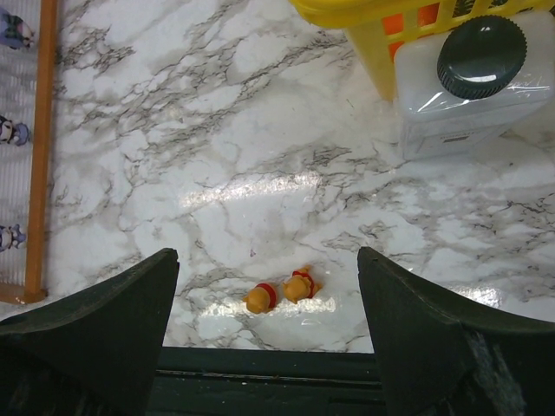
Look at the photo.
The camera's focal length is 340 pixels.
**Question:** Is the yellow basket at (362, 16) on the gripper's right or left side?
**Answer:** Right.

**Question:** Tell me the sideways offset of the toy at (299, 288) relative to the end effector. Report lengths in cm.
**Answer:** Right by 2.5 centimetres.

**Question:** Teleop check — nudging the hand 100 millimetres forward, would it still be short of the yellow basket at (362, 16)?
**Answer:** No.

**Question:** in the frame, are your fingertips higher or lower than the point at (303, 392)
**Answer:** Higher.

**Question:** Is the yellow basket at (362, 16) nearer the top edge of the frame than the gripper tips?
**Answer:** Yes.

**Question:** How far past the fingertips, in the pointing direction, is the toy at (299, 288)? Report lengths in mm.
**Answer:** 69 millimetres.

